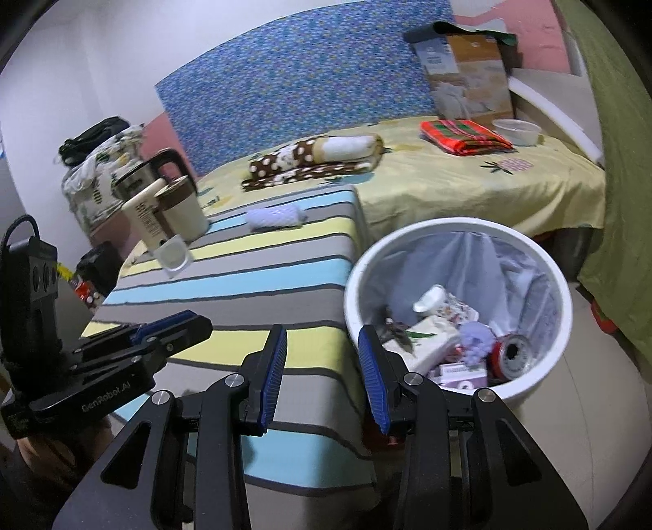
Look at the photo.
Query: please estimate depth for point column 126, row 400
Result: 8.5 cm.
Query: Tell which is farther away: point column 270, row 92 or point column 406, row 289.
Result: Point column 270, row 92.
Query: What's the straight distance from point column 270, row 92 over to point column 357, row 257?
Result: 138.3 cm.
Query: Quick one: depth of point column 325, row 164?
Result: 78.9 cm.
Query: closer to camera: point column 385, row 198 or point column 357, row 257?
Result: Point column 357, row 257.
